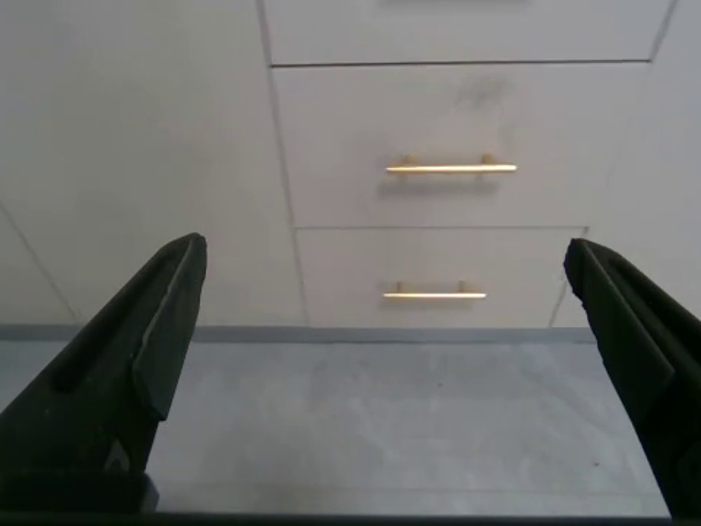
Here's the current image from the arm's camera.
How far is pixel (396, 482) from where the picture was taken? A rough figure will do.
Looks like 72 cm.
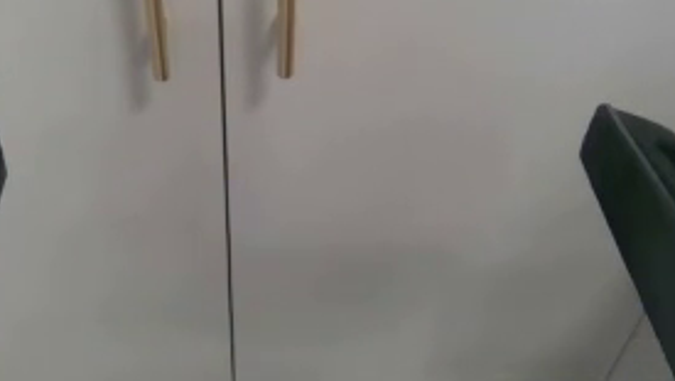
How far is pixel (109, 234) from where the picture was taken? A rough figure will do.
Looks like 62 cm.
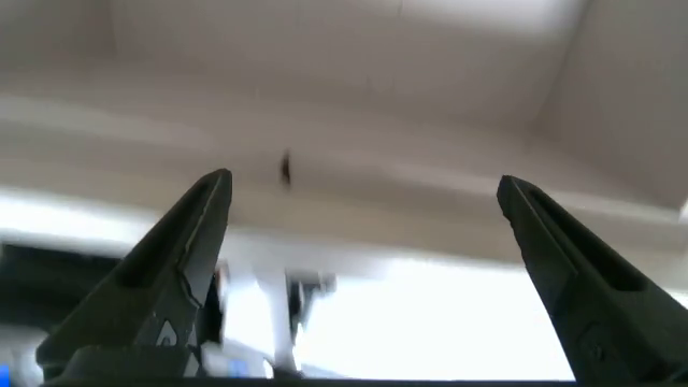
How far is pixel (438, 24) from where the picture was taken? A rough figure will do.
Looks like 27 cm.
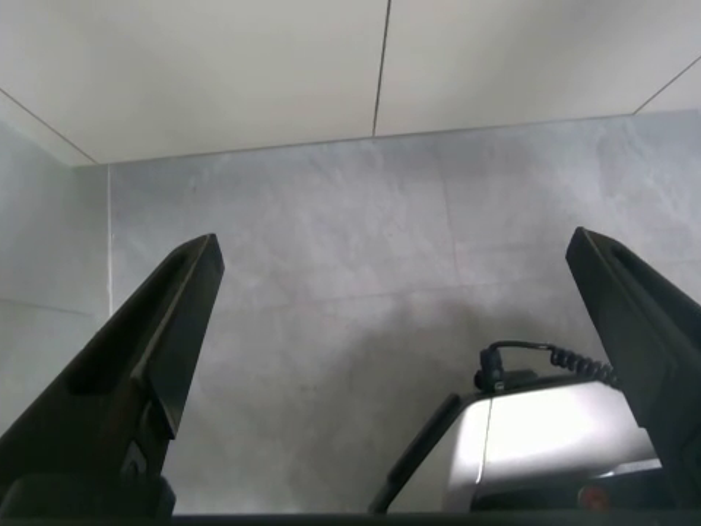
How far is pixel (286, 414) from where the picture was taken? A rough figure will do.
Looks like 73 cm.
